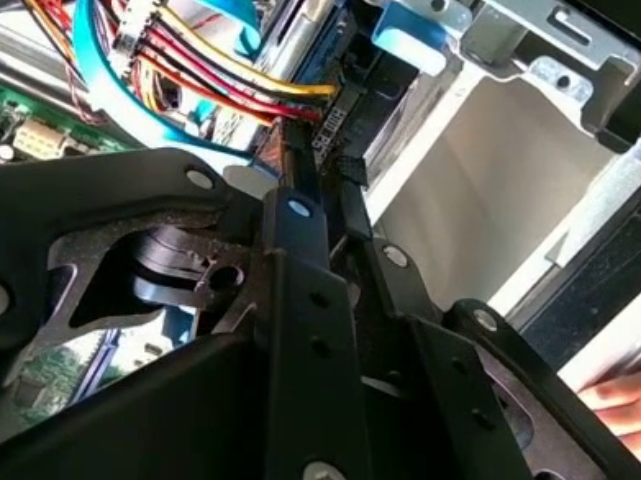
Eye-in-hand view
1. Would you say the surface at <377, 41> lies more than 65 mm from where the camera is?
yes
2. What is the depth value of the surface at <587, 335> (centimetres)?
17.5 cm
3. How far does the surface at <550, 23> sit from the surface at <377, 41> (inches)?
1.4 in
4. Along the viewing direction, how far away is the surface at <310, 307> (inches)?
3.6 in
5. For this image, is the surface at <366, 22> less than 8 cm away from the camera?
no
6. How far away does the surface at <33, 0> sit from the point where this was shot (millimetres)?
209 mm
